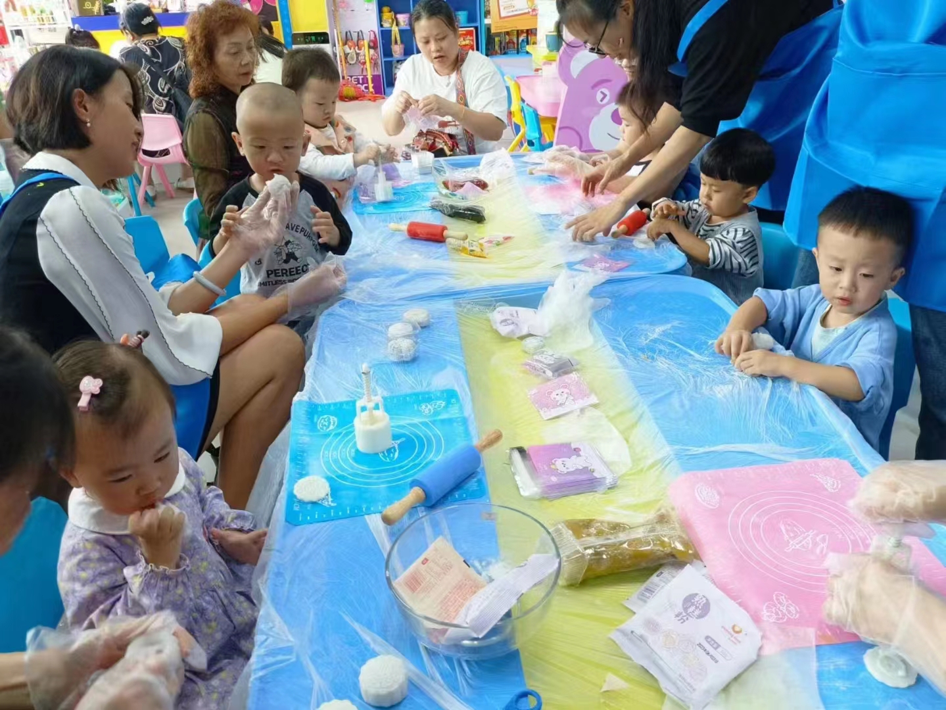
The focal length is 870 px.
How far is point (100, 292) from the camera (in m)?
1.49
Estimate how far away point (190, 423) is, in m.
1.63
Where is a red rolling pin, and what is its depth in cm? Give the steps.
Location: (428, 232)
Opposite edges: (388, 226), (469, 236)
Size in the image = sqrt((469 - 388)^2 + (236 - 226)^2) = 82 px
Real size ≈ 18.9 cm
Depth = focal length * real size / size in the image = 870 * 18.9 / 82 = 200.5 cm
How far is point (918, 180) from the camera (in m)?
1.44
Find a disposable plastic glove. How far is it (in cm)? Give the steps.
Location: (262, 217)
Opposite edges: (236, 245), (297, 183)
Size in the image = sqrt((297 - 236)^2 + (245 - 183)^2) = 87 px
Real size ≈ 18.2 cm
Depth = focal length * real size / size in the image = 870 * 18.2 / 87 = 182.0 cm
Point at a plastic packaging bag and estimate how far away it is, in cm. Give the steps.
Location: (618, 546)
Opposite edges: (559, 550), (691, 543)
Size in the image = sqrt((691 - 559)^2 + (550 - 543)^2) = 132 px
Real size ≈ 17.2 cm
Depth = focal length * real size / size in the image = 870 * 17.2 / 132 = 113.4 cm
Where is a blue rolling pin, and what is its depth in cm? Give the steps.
Location: (441, 477)
Opposite edges: (382, 520), (501, 432)
Size in the image = sqrt((501 - 382)^2 + (520 - 432)^2) = 148 px
Real size ≈ 20.8 cm
Depth = focal length * real size / size in the image = 870 * 20.8 / 148 = 122.3 cm
